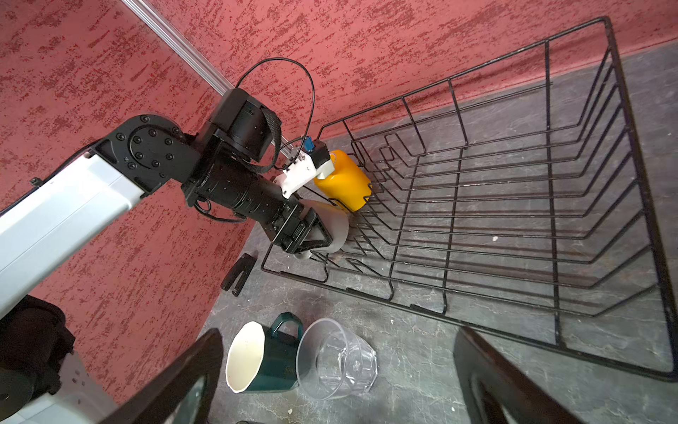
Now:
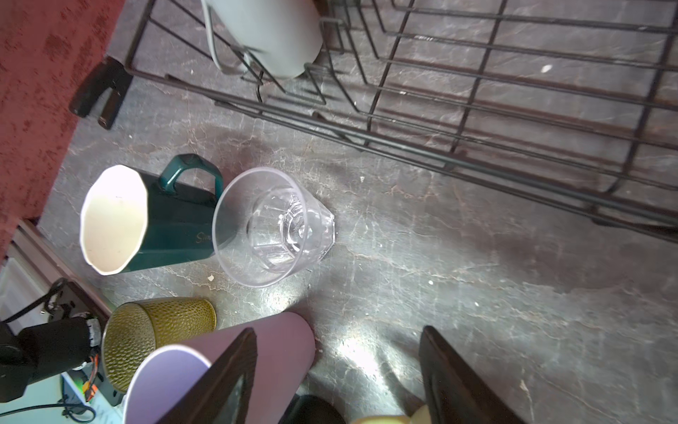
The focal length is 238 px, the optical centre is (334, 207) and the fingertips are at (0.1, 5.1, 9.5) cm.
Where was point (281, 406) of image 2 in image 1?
out of view
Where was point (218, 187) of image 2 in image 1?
[300, 333]
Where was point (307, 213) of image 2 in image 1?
[357, 350]
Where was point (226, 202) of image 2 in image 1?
[304, 344]
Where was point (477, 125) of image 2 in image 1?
[461, 277]
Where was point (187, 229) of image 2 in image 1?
[280, 363]
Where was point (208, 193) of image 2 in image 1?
[293, 337]
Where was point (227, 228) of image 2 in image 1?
[304, 363]
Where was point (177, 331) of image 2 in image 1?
out of view
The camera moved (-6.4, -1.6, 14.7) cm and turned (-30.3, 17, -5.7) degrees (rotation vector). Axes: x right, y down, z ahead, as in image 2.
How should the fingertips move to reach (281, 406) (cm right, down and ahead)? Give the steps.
Match in image 1: out of view, so can't triangulate
Depth ≈ 17.0 cm
Right of the camera ≈ -3.8 cm
Down from the camera ≈ 13.3 cm
From the fingertips = (right, down, depth) - fingertips = (-3.8, 13.3, 17.0) - (0.1, 5.1, 9.5) = (-3.9, 8.2, 7.5) cm
Between the fingers? no
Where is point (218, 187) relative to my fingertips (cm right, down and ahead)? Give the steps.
Match in image 1: (300, 333)
Lens distortion: small
With the camera's turn undone = (300, 333) rotated by (30.3, -17, 5.7) degrees = (224, 194)
Disparity in y = 194 - 187 = 7 px, too small to triangulate
Depth ≈ 24.5 cm
Right of the camera ≈ -11.9 cm
Down from the camera ≈ -1.9 cm
From the fingertips = (right, down, depth) - fingertips = (-11.9, -1.9, 24.5) - (0.1, 5.1, 9.5) = (-12.0, -7.0, 15.0) cm
Between the fingers? no
